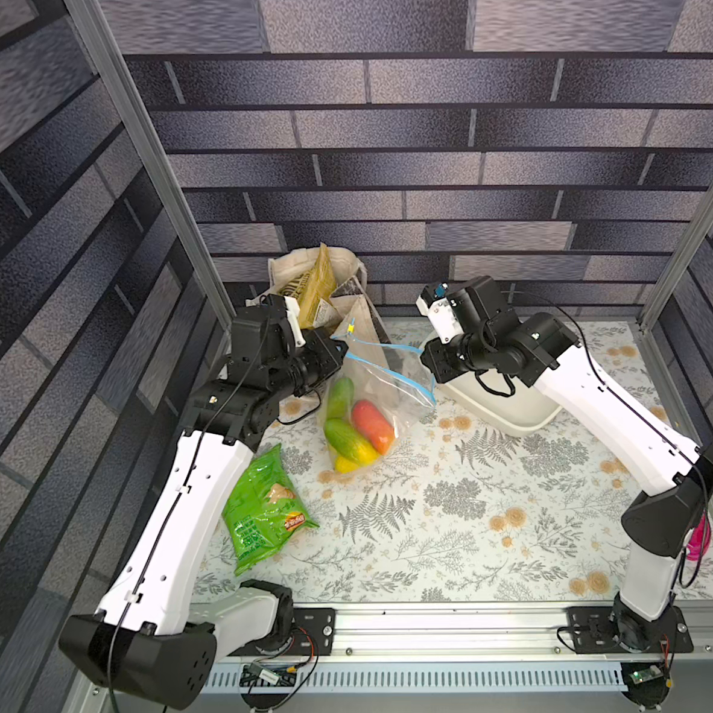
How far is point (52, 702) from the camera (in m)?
0.672
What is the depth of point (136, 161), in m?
0.872
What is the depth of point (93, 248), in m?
0.752
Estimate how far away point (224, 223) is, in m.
1.031
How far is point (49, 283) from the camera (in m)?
0.656
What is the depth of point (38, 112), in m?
0.637
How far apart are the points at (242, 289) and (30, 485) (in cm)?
67.5
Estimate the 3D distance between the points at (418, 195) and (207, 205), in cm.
48.6
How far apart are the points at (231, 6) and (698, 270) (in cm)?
111.0
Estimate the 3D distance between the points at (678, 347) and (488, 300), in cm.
83.8
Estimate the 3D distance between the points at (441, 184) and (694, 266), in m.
0.660
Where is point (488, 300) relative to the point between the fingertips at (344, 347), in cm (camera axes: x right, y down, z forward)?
21.1, -5.5, -16.3
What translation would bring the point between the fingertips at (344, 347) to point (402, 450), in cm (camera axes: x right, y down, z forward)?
8.7, 22.4, 26.2
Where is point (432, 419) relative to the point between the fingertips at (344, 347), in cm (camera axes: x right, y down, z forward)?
15.5, 16.1, 30.9
